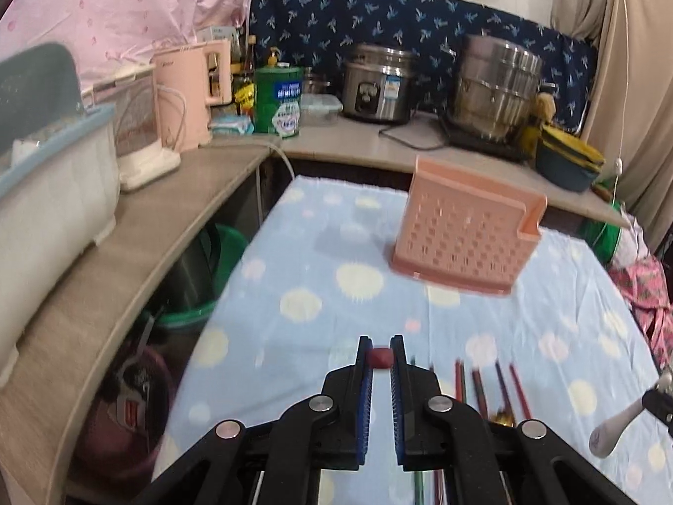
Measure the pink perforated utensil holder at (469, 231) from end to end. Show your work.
Real size ≈ 15.7 cm
Edges: (456, 287), (484, 175)
Apparent size = sqrt((484 - 456)^2 + (287 - 175)^2) = 115 px
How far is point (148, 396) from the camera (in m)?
0.418
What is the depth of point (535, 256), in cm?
51.6
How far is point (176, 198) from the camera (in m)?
0.399
